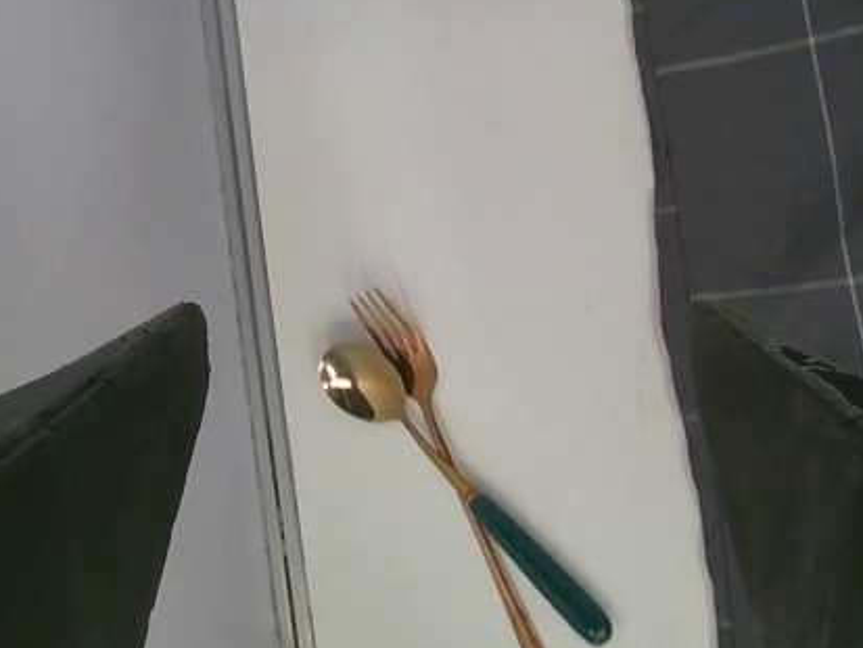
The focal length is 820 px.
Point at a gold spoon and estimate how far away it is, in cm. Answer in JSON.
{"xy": [356, 373], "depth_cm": 40.1}
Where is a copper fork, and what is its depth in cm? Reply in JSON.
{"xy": [398, 337], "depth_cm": 41.3}
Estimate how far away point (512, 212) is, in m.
0.386
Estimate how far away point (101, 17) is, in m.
0.446
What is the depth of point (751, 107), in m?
0.334
